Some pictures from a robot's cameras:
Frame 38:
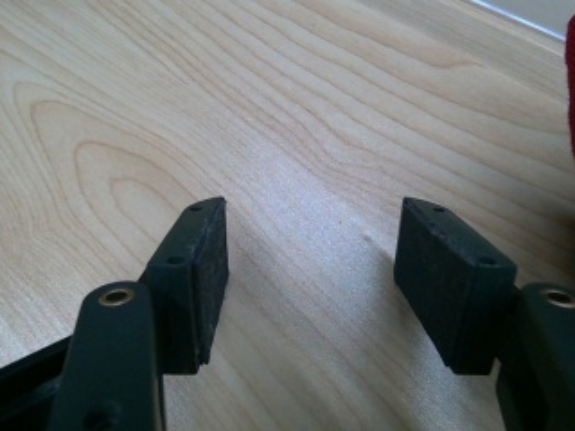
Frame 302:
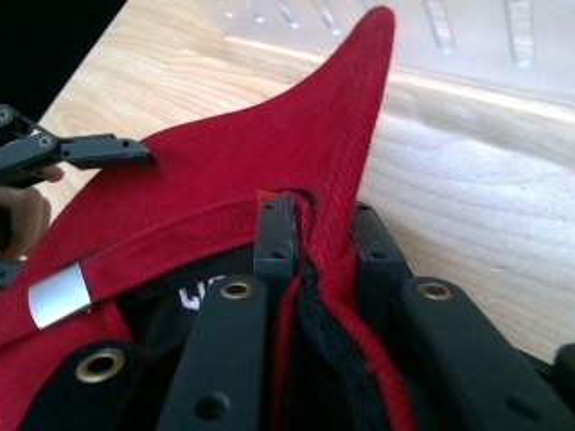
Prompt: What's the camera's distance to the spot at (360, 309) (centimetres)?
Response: 8.2

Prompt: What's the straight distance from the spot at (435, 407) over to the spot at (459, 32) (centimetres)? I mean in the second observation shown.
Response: 19.0

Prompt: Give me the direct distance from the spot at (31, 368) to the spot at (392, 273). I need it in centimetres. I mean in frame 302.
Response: 10.9

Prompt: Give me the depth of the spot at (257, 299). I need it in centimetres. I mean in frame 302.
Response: 7.0

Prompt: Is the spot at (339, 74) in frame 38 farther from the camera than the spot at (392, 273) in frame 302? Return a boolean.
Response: true

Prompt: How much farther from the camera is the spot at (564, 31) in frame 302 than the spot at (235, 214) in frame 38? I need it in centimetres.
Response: 3.6

